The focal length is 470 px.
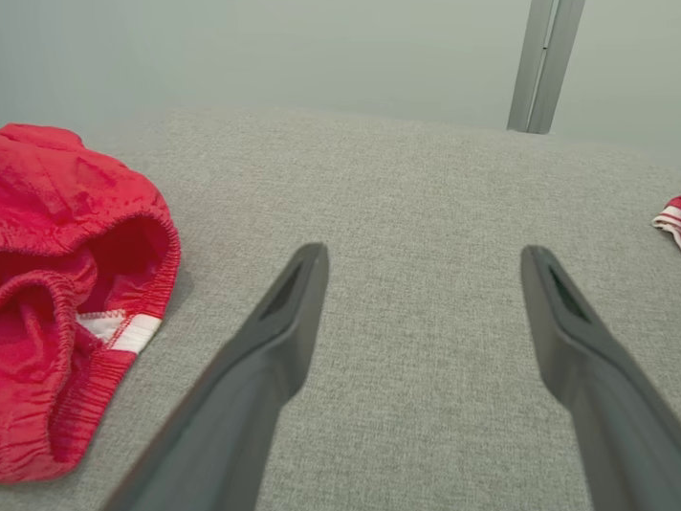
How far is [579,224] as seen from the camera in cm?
30.1

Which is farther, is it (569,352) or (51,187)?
(51,187)

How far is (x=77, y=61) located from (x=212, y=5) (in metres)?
0.28

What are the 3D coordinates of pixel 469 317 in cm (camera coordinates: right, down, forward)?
(6.8, 3.3, 24.4)

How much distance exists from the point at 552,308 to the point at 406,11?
71.6 cm

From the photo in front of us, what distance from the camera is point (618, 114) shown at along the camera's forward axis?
0.70 m

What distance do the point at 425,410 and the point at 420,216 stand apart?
142 millimetres

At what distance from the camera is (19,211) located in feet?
0.81

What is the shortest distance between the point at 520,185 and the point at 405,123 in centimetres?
15.6

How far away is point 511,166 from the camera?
37.0 centimetres

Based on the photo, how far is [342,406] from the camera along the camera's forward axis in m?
0.21

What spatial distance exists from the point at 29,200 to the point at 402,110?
0.63 metres

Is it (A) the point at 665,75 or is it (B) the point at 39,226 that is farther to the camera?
(A) the point at 665,75

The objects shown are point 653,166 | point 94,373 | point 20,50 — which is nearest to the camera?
point 94,373

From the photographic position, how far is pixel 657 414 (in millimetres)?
61

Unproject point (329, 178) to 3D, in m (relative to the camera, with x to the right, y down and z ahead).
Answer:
(-0.008, -0.059, 0.356)

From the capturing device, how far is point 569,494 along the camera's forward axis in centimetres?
17.8

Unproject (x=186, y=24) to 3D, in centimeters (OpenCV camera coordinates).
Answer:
(-24.5, -37.1, 76.9)

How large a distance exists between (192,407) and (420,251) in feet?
0.75

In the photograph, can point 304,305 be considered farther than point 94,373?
No

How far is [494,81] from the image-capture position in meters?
0.72

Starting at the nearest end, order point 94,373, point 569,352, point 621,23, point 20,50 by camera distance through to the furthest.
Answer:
point 569,352 → point 94,373 → point 621,23 → point 20,50

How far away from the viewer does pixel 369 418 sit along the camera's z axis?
0.681 ft
